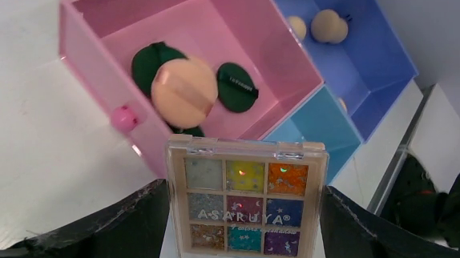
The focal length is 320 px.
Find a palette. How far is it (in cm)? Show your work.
Position in the image: (246, 196)
Endpoints: (172, 198), (319, 207)
Span in pixels = sqrt((319 - 172)^2 + (207 - 198)^2) = 147 px
Physical span: about 6.9 cm
Depth = focal length * physical span / span in pixels = 320 * 6.9 / 147 = 15.0 cm
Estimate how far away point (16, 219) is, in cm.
21.4
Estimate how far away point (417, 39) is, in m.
0.55
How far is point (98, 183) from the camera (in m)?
0.25
